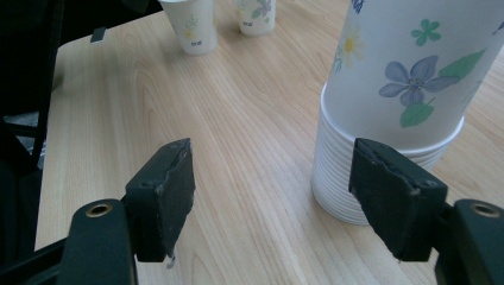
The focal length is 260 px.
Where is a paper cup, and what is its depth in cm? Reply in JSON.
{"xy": [258, 19], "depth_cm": 36.0}
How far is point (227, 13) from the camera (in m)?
0.44
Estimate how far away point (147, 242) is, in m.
0.07
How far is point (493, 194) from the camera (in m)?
0.20
